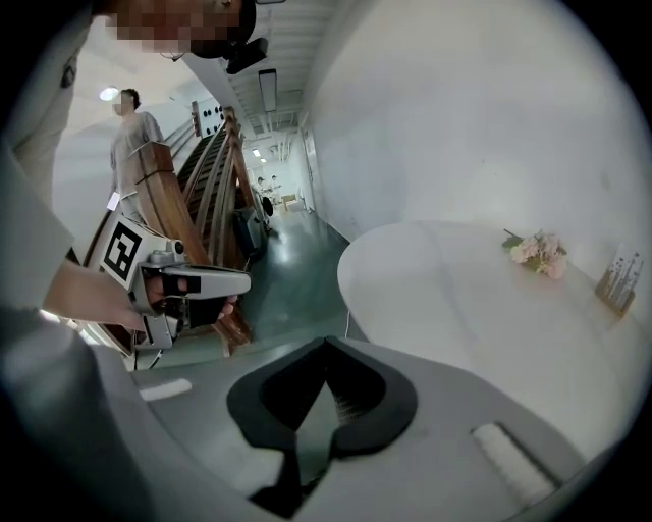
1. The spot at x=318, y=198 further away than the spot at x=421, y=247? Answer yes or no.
Yes
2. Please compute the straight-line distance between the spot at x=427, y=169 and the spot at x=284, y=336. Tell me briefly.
A string stretched from the spot at x=427, y=169 to the spot at x=284, y=336 would measure 136.6 cm.
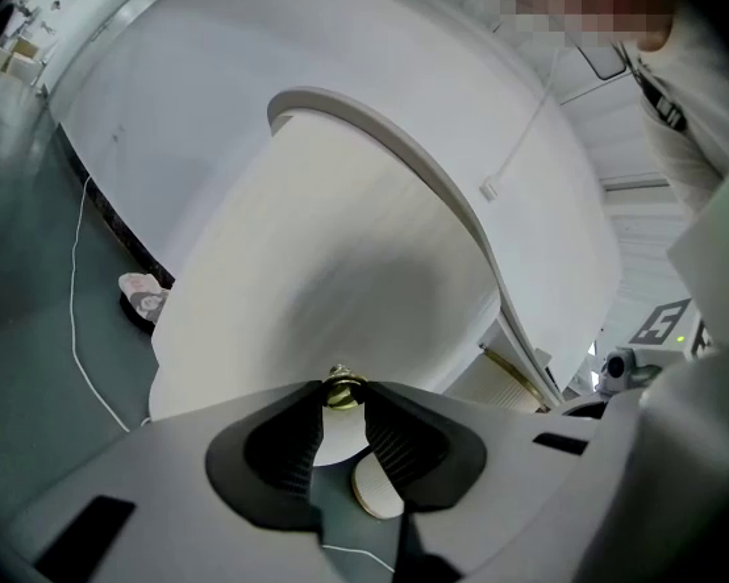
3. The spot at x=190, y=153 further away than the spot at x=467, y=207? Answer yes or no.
Yes
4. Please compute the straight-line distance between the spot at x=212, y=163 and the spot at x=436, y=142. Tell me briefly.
A string stretched from the spot at x=212, y=163 to the spot at x=436, y=142 would measure 97.1 cm.
